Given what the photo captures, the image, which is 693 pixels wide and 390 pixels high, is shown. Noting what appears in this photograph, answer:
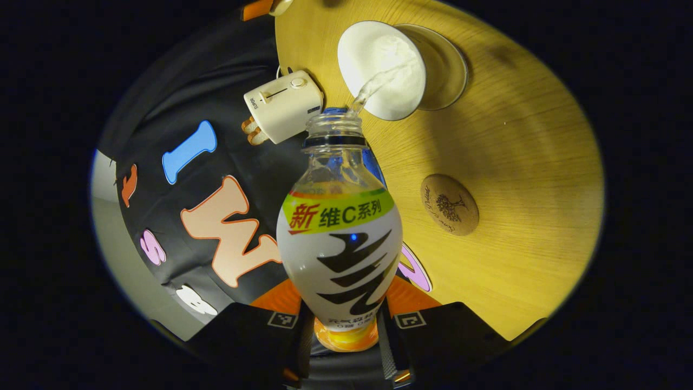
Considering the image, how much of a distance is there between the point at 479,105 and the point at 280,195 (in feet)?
2.047

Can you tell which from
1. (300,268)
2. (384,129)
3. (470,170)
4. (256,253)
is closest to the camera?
(300,268)

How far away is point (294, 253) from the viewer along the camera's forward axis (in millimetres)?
68

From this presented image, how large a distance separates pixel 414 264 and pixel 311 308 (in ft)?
1.864

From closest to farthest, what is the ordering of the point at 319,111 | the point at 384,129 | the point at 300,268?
the point at 300,268 < the point at 384,129 < the point at 319,111

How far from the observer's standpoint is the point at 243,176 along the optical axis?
55.2 cm

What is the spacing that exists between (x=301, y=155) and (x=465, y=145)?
57.9 centimetres

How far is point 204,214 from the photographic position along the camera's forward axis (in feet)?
1.620

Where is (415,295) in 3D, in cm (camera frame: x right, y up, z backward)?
(4.2, -6.9, -8.6)

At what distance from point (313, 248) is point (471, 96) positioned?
0.174m

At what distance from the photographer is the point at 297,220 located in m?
0.070

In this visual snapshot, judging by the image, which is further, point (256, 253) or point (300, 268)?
point (256, 253)

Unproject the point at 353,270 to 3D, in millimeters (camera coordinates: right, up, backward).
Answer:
(2, -34, -66)

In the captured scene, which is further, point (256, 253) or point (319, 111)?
point (256, 253)

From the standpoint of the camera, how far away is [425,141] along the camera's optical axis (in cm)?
19.8

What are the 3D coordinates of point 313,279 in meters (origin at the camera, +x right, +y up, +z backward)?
(-0.015, -0.040, -0.066)

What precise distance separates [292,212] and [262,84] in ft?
2.662

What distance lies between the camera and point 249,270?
0.548 meters

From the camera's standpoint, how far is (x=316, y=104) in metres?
0.396

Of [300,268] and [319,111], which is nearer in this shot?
[300,268]

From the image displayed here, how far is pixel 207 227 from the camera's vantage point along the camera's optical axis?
0.494m

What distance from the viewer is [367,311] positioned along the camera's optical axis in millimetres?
75

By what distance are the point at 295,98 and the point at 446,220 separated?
0.433m
